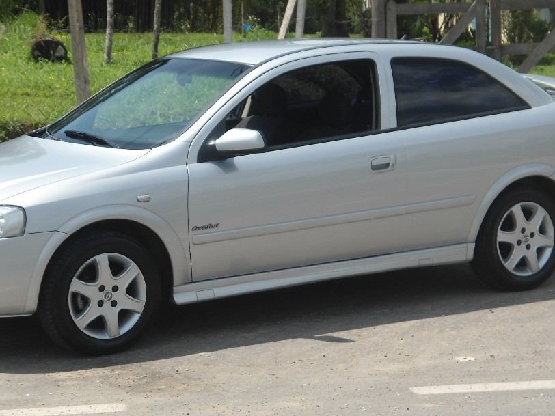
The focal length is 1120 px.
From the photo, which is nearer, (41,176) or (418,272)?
(41,176)

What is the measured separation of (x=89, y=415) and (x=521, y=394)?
2.01 meters

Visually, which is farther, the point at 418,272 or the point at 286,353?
the point at 418,272

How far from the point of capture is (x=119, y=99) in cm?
705

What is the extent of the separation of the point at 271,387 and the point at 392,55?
8.27ft

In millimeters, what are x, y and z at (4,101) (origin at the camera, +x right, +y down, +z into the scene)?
(-3021, -1180, 12287)

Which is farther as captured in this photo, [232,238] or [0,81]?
[0,81]

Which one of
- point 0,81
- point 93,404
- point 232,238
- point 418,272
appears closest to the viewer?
point 93,404

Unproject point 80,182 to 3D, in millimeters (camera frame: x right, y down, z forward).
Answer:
(-1029, -136, 5831)

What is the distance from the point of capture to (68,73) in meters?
15.1

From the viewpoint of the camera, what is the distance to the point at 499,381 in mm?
5492

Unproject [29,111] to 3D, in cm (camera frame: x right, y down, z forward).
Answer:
(-263, -102, 1180)

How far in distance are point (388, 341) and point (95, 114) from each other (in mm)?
2334

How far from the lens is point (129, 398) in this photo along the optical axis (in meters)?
5.29

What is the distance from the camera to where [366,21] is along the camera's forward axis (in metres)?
27.5

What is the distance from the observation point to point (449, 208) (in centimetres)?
695

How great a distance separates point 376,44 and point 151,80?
1.45 meters

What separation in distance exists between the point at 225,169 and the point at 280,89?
72 cm

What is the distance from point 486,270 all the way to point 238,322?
5.46ft

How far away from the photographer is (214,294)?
6.25 metres

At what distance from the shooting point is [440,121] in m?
6.99

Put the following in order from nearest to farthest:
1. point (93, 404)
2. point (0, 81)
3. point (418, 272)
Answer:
point (93, 404), point (418, 272), point (0, 81)

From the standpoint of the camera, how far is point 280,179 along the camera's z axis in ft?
20.8
